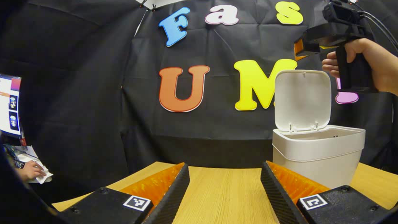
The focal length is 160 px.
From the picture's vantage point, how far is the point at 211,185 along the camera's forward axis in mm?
541

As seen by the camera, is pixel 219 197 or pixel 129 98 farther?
pixel 129 98

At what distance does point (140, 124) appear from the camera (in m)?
0.823

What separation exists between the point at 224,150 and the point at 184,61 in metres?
0.580

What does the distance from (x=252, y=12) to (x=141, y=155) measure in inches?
46.99

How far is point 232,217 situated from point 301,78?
19.27 inches

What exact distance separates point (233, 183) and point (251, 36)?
842 millimetres

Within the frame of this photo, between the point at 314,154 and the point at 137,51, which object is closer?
the point at 314,154

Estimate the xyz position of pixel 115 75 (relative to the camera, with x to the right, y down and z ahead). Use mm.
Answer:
(-486, -218, 764)

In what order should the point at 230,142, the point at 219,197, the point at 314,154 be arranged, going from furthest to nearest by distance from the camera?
the point at 230,142, the point at 219,197, the point at 314,154

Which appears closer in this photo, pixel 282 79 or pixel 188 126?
pixel 282 79

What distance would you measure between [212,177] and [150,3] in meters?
1.369

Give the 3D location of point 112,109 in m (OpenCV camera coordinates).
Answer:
(-0.487, -0.004, 0.759)

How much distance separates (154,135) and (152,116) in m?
0.119

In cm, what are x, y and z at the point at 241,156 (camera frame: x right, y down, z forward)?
(19.7, 25.1, 70.3)

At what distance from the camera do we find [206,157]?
75.5 centimetres

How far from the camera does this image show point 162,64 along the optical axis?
0.830m

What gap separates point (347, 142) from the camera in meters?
0.172

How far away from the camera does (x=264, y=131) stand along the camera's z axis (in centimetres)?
67.9

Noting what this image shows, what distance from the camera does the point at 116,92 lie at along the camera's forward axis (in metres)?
0.782

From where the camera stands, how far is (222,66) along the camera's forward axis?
0.770 m

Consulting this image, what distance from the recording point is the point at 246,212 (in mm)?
341

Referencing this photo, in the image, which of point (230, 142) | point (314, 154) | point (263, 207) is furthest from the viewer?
point (230, 142)
